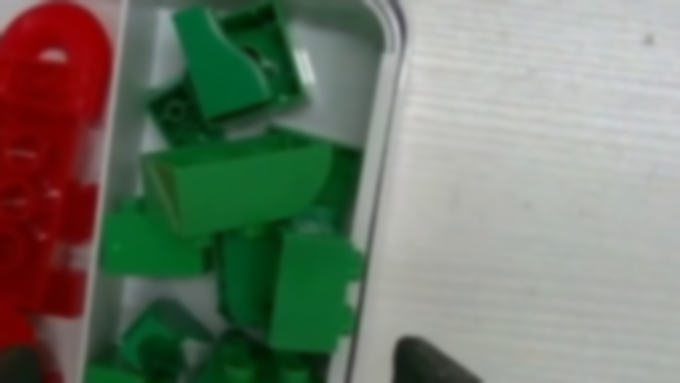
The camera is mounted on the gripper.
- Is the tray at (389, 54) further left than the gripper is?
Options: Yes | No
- No
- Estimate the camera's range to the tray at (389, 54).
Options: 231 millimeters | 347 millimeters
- 231 millimeters
